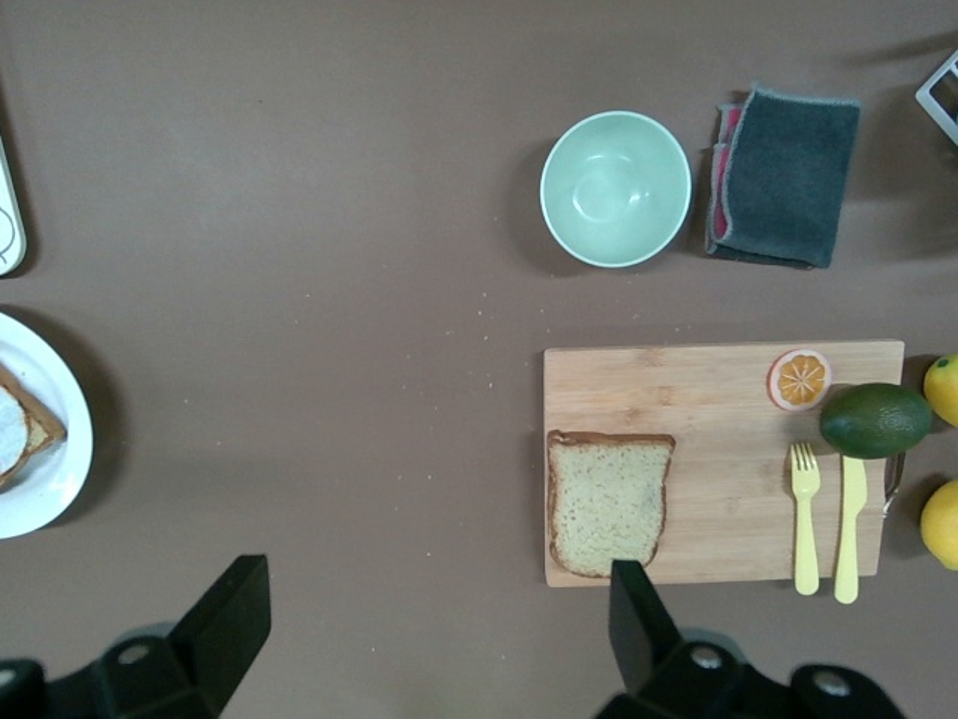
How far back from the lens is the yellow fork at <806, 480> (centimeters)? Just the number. 53.6
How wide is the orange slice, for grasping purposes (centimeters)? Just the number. 5.7
